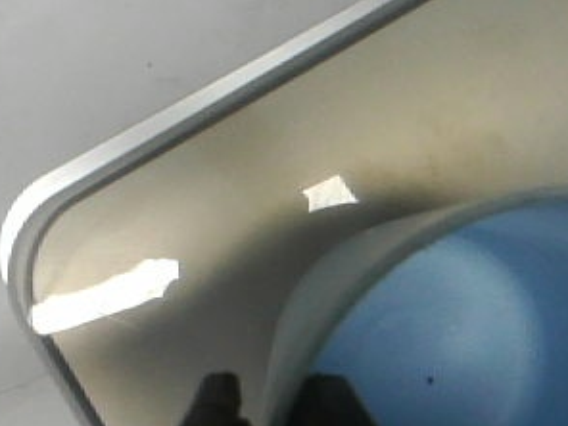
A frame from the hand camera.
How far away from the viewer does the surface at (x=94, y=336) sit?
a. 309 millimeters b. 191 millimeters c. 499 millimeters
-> b
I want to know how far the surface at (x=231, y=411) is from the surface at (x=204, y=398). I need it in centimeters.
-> 0.7 centimeters
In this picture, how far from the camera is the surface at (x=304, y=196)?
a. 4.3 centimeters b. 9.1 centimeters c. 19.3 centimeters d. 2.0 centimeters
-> c
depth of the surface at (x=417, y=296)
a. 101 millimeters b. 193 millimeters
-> b
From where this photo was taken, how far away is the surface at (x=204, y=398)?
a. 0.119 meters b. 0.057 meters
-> a
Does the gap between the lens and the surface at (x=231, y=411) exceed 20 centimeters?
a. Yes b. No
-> b
